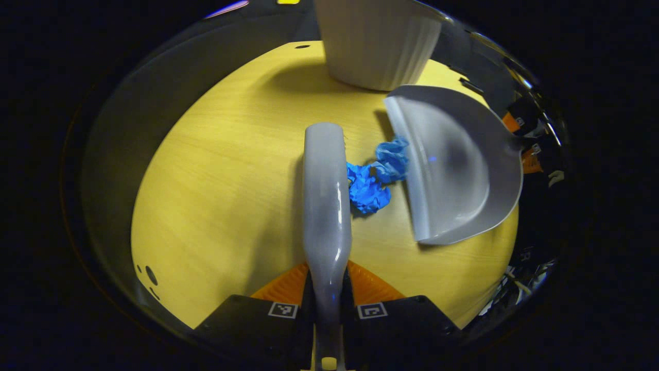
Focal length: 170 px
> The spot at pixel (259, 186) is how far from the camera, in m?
0.159
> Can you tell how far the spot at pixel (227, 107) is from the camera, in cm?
20.8
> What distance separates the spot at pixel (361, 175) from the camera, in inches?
5.1
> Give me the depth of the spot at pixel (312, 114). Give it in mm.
190
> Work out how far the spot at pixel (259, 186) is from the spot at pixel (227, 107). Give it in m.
0.188
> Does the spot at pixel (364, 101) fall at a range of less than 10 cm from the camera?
no
